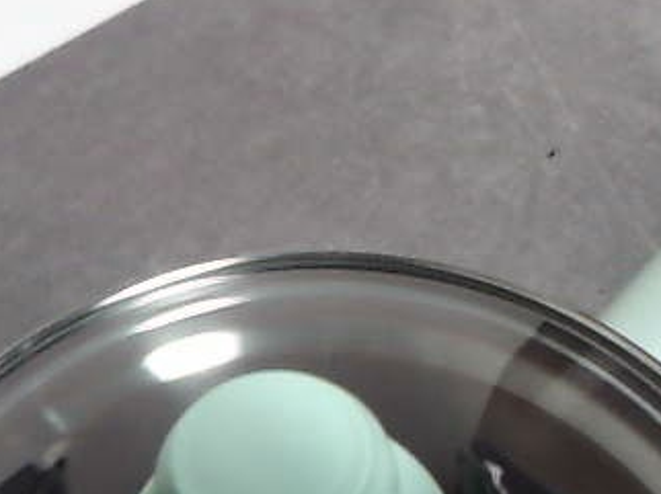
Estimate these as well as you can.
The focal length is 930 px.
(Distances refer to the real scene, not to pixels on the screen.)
Going straight from the spot at pixel (x=193, y=318) to the spot at pixel (x=321, y=322) covers 27mm.
Relative to the camera, the spot at pixel (x=659, y=269) sits at a depth of 230mm.
The spot at pixel (x=169, y=320) appears at a camera distance of 191mm.
Between the spot at pixel (x=321, y=322) and the spot at pixel (x=409, y=119), the more distant from the lens is the spot at pixel (x=409, y=119).
The picture puts the spot at pixel (x=641, y=48) at a depth of 510mm.
Relative to the camera, the spot at pixel (x=193, y=318) sits at a depth of 193mm.
Relative to the camera, the spot at pixel (x=97, y=392) sits at a depth of 183mm.
The distance of the spot at pixel (x=169, y=320) from the spot at pixel (x=409, y=119) is about 306mm.
